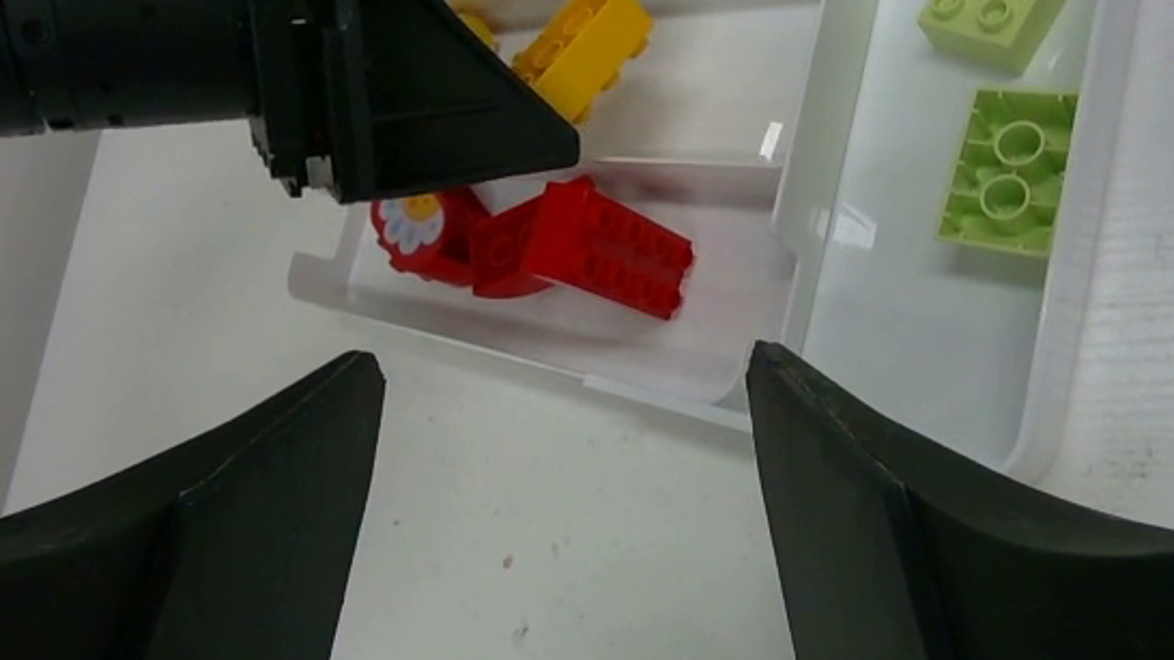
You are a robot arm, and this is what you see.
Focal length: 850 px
(1) If you were aiming the camera, would you swing it right or left to put the lime green brick at (x=998, y=1) dead centre?
Solution: right
(2) If the photo is cropped starting at the upper edge, would the lime green brick at (x=998, y=1) be removed before the red lego at (x=592, y=244)?
Solution: yes
(3) In a Ken Burns effect going from the lime green brick at (x=998, y=1) to the red lego at (x=592, y=244), does the view drift right or left?
Solution: left
